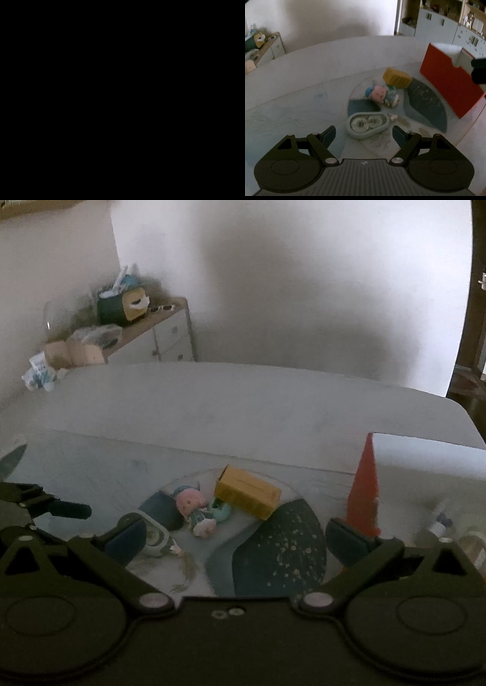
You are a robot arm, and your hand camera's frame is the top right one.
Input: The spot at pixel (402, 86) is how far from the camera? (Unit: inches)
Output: Looks like 10.2 inches.
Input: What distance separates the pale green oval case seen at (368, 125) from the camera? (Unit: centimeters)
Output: Looks like 19.1 centimeters.
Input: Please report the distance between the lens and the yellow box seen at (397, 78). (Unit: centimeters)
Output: 23.2 centimeters.
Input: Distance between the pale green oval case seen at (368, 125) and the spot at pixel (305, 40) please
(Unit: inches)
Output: roughly 42.5 inches
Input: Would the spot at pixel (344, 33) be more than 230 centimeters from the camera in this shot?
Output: no
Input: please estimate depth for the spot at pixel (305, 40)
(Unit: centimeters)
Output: Roughly 86.5 centimeters from the viewpoint.
